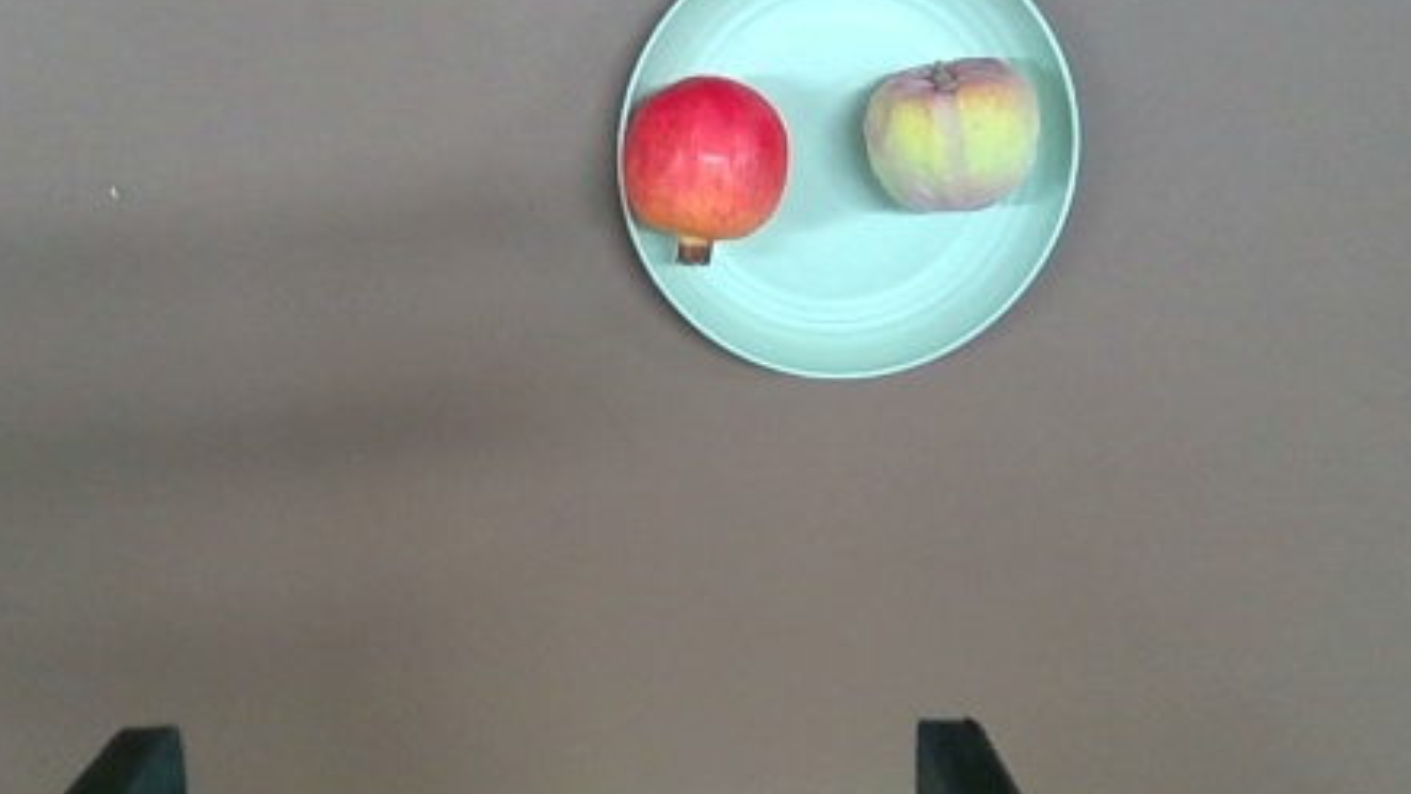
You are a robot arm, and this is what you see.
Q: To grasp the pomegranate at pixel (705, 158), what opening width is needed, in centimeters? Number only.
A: 7.9
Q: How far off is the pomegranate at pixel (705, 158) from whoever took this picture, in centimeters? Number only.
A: 55.2
